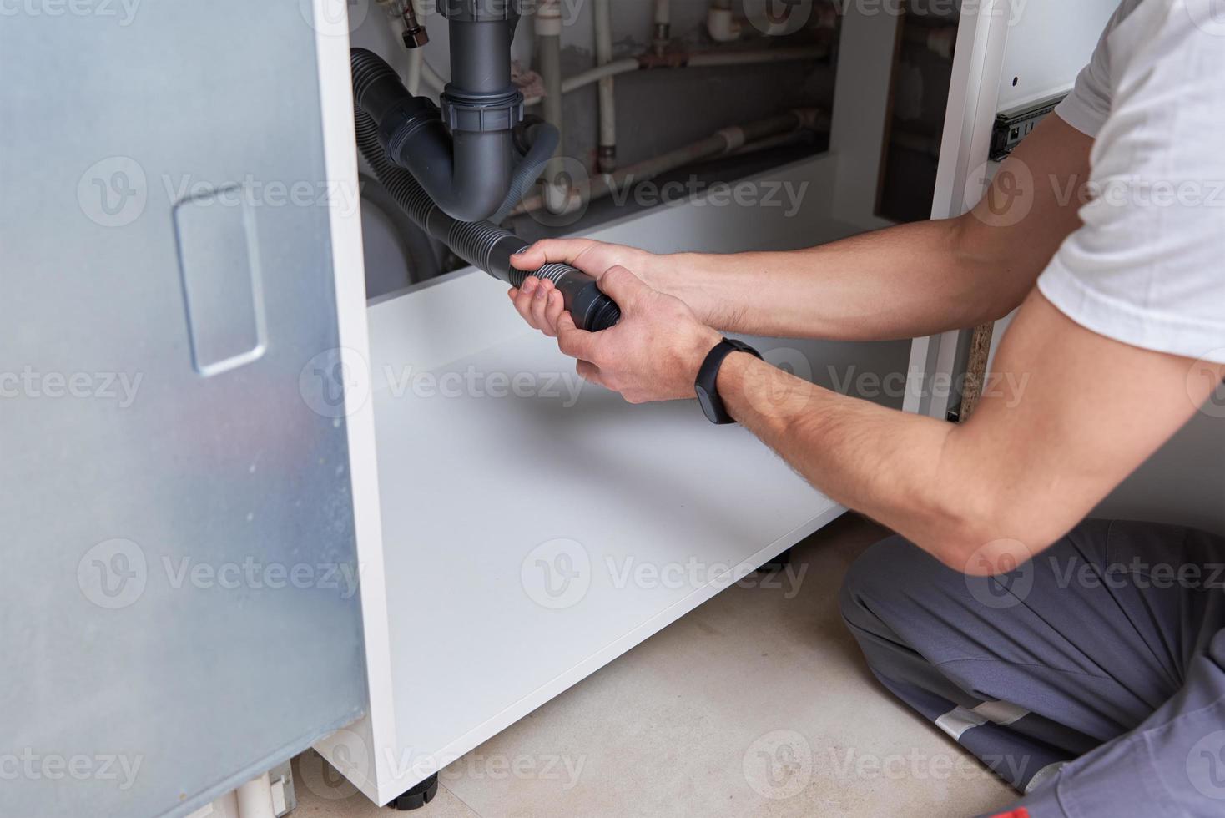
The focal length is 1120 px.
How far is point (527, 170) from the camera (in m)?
1.141
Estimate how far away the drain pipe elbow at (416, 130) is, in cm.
105.6
